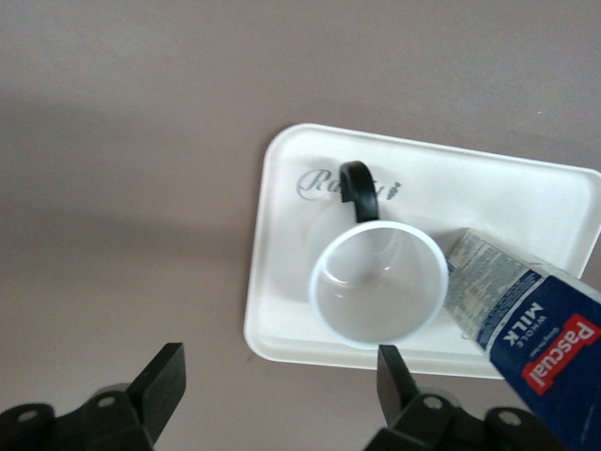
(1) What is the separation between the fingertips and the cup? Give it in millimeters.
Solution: 181
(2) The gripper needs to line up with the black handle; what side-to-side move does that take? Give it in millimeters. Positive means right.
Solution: 45
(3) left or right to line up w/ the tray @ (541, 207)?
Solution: right
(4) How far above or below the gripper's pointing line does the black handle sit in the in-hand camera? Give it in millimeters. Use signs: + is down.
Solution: -82
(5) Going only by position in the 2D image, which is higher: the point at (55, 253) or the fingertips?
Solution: the point at (55, 253)
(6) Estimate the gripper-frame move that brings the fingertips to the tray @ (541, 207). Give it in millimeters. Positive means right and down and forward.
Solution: [223, -68, 167]
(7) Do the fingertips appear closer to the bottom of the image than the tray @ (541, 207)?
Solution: yes
